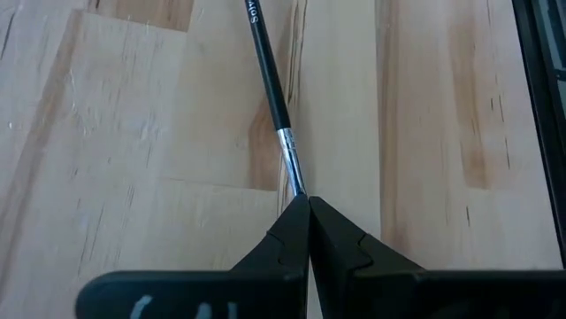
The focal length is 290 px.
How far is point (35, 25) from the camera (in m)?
0.101
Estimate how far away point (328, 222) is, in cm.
8.2
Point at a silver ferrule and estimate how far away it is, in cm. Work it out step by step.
Position in the image: (284, 133)
Endpoints: (284, 129), (300, 193)
Size in pixels = √((300 - 284)² + (193 - 129)²) = 66 px
Actual size ≈ 2.5 cm
Depth = focal length × actual size / size in pixels = 290 × 2.5 / 66 = 11.0 cm
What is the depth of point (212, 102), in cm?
10.8
